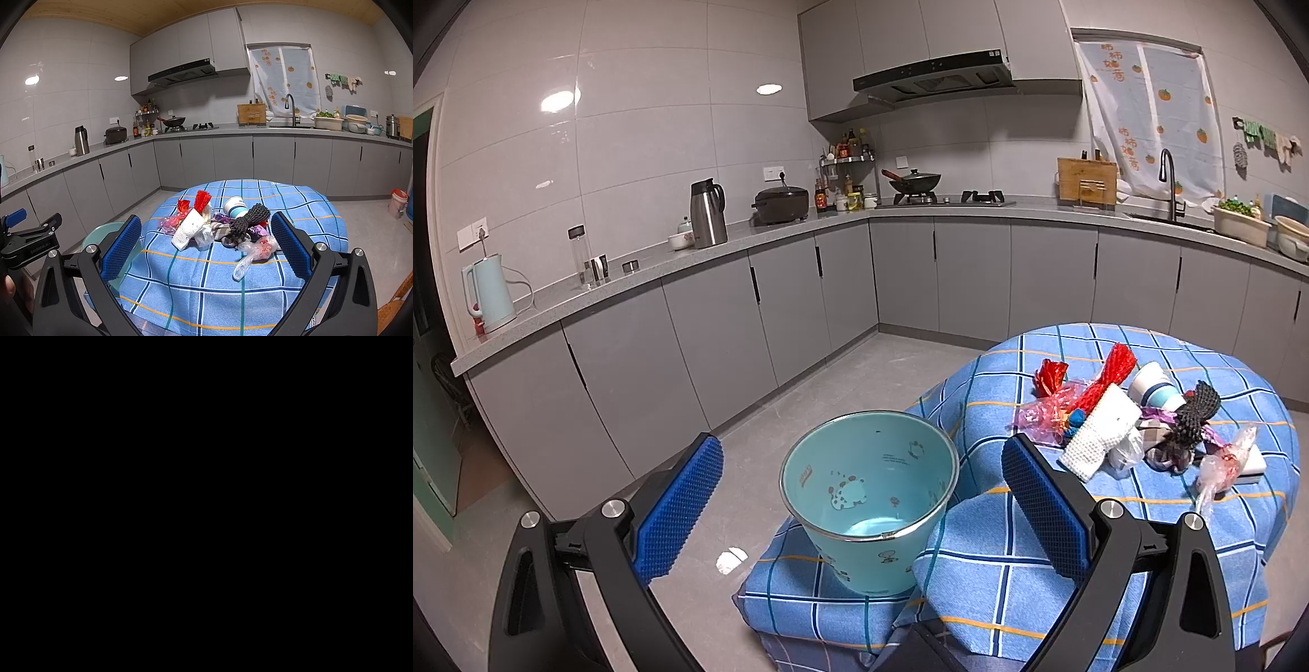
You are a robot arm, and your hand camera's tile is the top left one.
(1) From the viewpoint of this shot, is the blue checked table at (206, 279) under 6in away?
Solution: No
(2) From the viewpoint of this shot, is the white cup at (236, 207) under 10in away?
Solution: No
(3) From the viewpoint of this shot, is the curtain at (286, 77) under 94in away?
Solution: Yes
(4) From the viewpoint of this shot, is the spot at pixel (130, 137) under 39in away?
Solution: No
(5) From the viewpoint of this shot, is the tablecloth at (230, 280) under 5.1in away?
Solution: No
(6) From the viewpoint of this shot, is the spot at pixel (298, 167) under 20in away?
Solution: No
